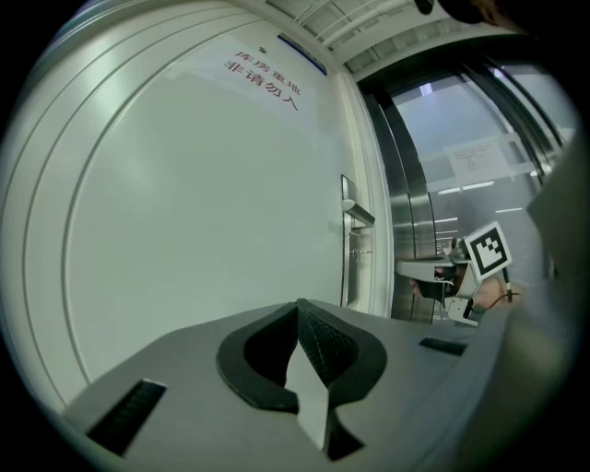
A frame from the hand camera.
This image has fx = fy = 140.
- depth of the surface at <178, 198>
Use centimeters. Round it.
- 12 cm
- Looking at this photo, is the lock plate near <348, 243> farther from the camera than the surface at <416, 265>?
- Yes
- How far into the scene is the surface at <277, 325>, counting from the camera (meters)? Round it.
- 0.08 m
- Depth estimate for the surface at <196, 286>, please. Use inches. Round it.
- 5 in
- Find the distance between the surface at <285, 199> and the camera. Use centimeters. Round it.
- 21 cm
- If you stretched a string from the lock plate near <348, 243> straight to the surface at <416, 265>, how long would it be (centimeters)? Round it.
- 15 cm
